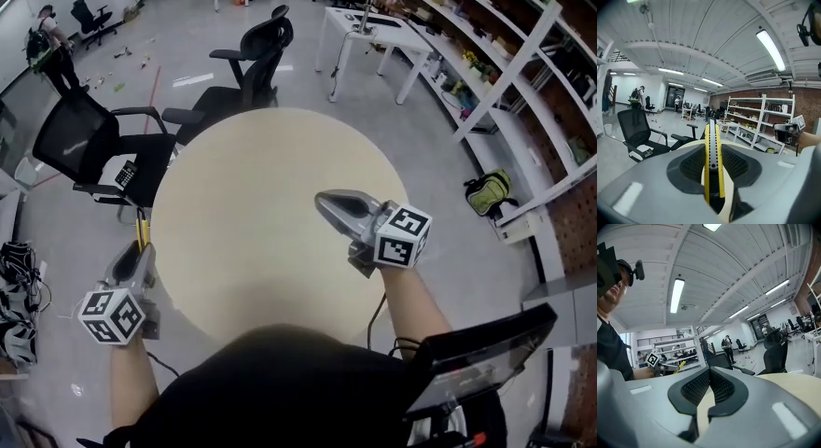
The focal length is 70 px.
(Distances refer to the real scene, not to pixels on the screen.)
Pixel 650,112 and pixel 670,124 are 2.47 m apart.
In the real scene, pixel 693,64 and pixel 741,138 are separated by 3.96 m, point to point.
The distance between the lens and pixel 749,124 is 2.51 m.
